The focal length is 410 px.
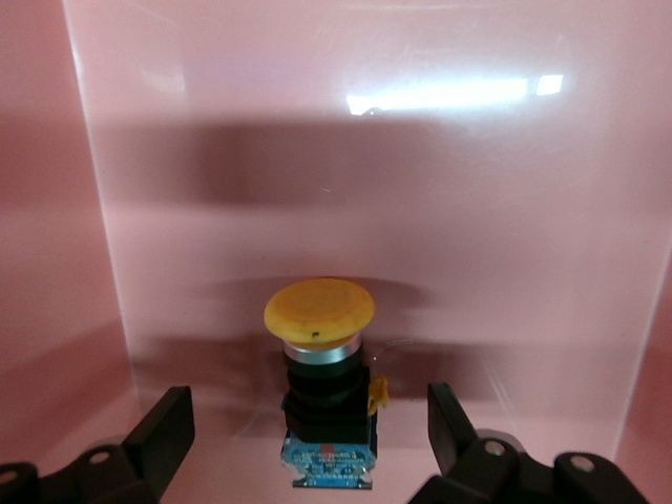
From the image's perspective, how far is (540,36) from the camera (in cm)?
12.8

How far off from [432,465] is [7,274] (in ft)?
0.597

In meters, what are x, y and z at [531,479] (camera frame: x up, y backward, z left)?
(-0.056, -0.101, -0.048)

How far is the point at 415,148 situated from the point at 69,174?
0.127 metres

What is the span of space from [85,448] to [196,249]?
0.302ft

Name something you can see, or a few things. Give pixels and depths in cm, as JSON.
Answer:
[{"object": "button", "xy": [324, 363], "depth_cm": 14.4}]

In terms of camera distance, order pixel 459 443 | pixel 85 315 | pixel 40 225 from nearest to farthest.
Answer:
1. pixel 459 443
2. pixel 40 225
3. pixel 85 315

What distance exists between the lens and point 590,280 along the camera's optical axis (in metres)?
0.151

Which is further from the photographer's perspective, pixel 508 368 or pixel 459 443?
pixel 508 368

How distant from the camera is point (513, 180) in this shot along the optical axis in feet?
0.466

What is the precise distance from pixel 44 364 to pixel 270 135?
4.51 inches

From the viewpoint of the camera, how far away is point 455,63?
133mm

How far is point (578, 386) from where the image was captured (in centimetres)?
16.5

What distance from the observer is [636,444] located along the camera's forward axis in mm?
161

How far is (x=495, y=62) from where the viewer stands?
0.431 feet

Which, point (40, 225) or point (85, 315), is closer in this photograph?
point (40, 225)

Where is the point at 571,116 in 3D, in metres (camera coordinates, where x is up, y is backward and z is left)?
(0.046, -0.134, -0.078)

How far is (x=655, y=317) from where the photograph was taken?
0.495 ft
